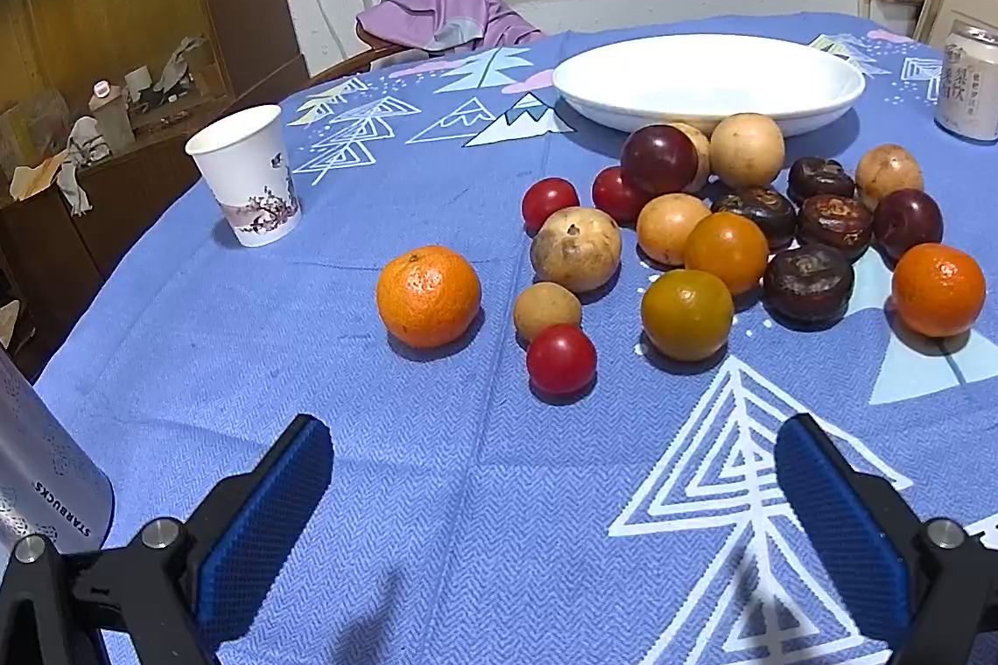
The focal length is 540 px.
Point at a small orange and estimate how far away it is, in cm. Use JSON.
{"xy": [426, 291], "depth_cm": 22.2}
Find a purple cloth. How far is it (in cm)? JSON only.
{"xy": [446, 19], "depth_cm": 110.0}
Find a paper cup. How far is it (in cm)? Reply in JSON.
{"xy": [242, 153], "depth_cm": 29.9}
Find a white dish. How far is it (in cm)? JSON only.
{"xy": [699, 79], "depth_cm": 46.8}
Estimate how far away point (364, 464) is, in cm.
19.1
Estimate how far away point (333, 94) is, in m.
0.608
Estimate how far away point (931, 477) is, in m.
0.147
